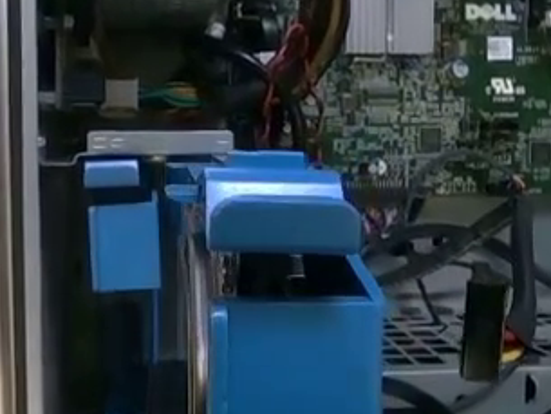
Compare the surface at column 279, row 375 with the surface at column 495, row 259: which one is closer to the camera?
Answer:
surface at column 279, row 375
How far are the surface at column 280, row 263 and the disk @ column 293, row 396 from each other, in centimeters?
Answer:
1.7
dist the surface at column 432, row 178 to the surface at column 279, row 375, in centimeters?
Answer:
29.4
Less than 19cm from the camera: is that where the disk @ column 293, row 396 is? Return a boolean.
Answer:
true
How far off is the surface at column 280, row 263 from whoever took this picture, in centimeters?
Answer:
9.8
Camera-to-surface at column 367, row 351 range, in centimeters?
Answer:
9.6
Distance from the surface at column 76, row 143 to the surface at column 367, row 351, in centimeters?
Answer:
15.8
What's the difference between how far the surface at column 432, row 178 is and how far the surface at column 76, row 143 is from the camera, in centimeters?
Answer:
14.7
